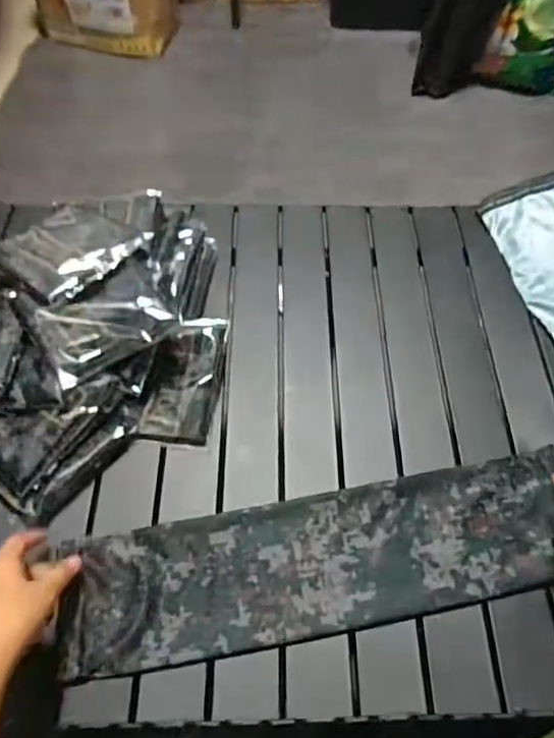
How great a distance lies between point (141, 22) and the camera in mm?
1721

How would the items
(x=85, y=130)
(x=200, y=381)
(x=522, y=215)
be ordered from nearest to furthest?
(x=200, y=381)
(x=522, y=215)
(x=85, y=130)

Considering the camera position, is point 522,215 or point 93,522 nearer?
point 93,522

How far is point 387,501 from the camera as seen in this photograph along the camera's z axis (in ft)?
1.837

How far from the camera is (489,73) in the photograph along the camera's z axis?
1.677 m

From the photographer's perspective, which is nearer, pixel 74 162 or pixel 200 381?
pixel 200 381

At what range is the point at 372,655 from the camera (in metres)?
0.498

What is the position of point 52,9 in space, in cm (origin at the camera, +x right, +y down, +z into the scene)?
(-65.9, -106.0, 177.3)

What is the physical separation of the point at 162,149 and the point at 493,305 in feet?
4.657

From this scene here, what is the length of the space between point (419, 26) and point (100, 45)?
100.4cm

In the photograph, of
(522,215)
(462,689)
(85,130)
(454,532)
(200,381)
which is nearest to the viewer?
(462,689)

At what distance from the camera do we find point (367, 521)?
1.805 feet

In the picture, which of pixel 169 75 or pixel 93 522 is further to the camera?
pixel 169 75

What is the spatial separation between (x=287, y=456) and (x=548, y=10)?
1.551 meters

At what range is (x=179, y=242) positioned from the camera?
2.232ft

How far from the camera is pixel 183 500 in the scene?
22.49 inches

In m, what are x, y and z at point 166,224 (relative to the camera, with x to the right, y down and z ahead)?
(-0.126, -0.167, 0.689)

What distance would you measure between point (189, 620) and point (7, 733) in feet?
0.522

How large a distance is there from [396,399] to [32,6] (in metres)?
1.973

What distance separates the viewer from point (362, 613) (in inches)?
19.97

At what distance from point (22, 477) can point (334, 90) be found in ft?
5.404

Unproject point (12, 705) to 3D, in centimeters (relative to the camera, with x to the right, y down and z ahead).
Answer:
(-21.1, 27.0, 49.2)

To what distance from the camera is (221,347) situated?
2.085 feet
